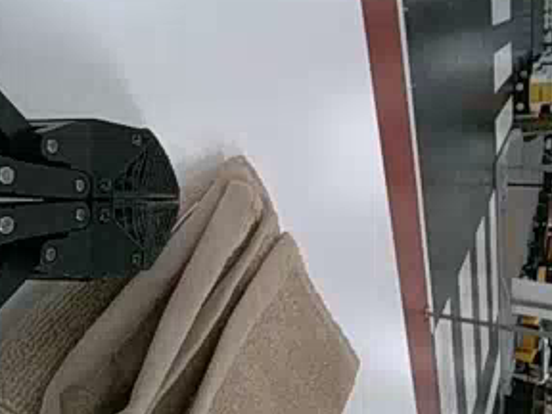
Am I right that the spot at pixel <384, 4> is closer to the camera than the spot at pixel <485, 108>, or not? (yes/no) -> Yes
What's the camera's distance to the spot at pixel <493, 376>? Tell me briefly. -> 20.5 feet, roughly.
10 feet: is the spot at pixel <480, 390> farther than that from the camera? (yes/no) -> Yes
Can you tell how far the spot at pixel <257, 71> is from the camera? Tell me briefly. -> Looks like 1.0 feet.
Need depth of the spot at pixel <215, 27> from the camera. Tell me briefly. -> Somewhere near 0.9 feet.
